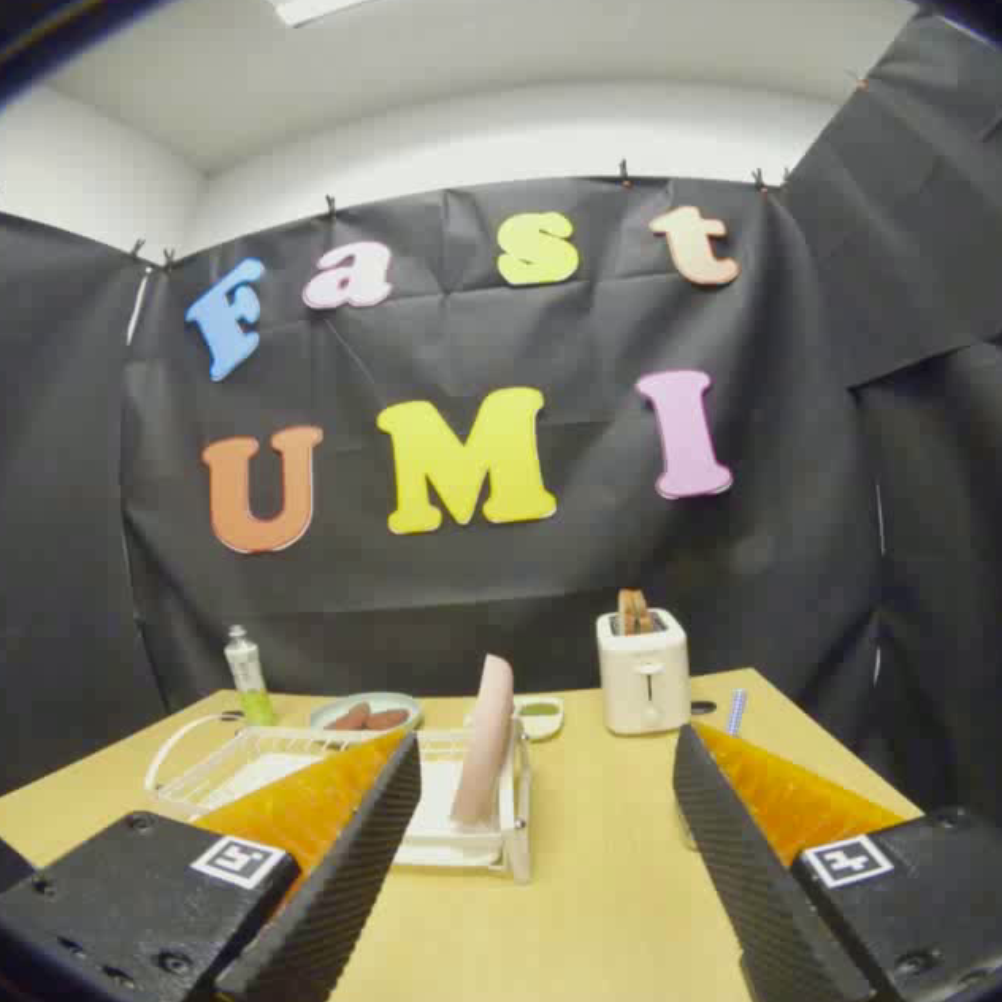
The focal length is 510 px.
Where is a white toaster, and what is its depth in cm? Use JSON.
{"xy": [642, 669], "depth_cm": 68.9}
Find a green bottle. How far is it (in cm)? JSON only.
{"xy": [248, 674], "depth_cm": 72.9}
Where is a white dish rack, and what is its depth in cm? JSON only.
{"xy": [471, 836], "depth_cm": 36.0}
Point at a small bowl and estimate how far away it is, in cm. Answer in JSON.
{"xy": [539, 718], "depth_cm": 75.8}
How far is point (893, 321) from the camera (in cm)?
76.7
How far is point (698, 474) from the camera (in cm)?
102.7
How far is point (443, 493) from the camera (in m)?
1.022
